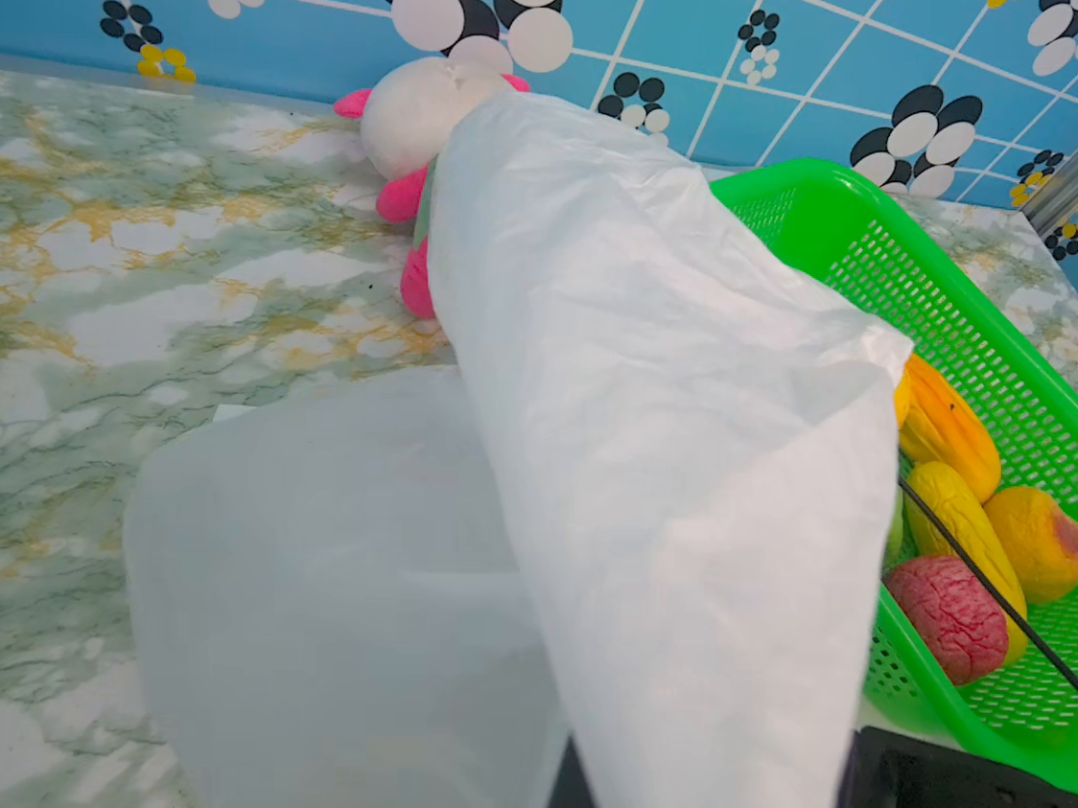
Is the round yellow toy fruit at (x=1044, y=542) more than 3 inches wide? -> no
Compared to the green basket at (x=833, y=226), does the plush doll at (x=424, y=99) lie to the left or the right in this wrist-camera image? -> left
Toward the green basket at (x=833, y=226): must the round yellow toy fruit at (x=1044, y=542) shift left or right in the frame? -> left
Picture-wise, does getting the round yellow toy fruit at (x=1044, y=542) to the green basket at (x=833, y=226) require moving it down or up? -> up
